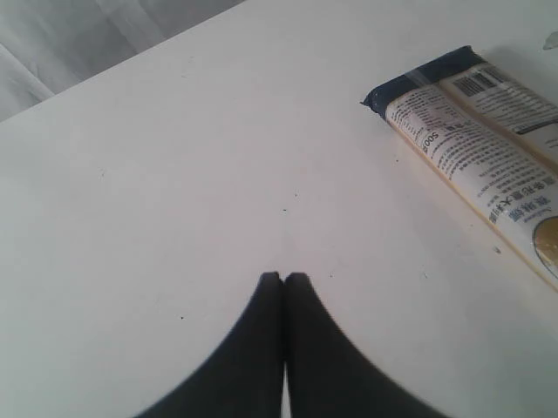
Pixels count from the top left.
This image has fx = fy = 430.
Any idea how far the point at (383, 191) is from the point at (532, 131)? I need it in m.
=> 0.095 meters
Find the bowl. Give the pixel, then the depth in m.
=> Not in view
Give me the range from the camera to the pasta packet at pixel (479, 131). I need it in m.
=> 0.263 meters
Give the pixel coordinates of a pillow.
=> No pillow in this image
